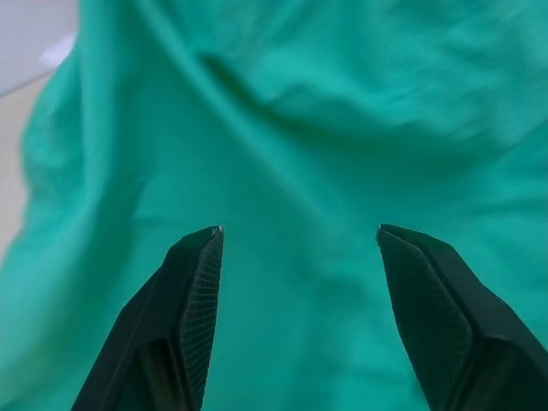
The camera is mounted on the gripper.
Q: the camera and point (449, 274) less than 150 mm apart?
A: Yep.
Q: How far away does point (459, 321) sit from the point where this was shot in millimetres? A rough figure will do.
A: ~63 mm.
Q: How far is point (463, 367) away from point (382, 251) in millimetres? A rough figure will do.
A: ~41 mm.
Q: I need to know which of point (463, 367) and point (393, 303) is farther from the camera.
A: Point (393, 303).
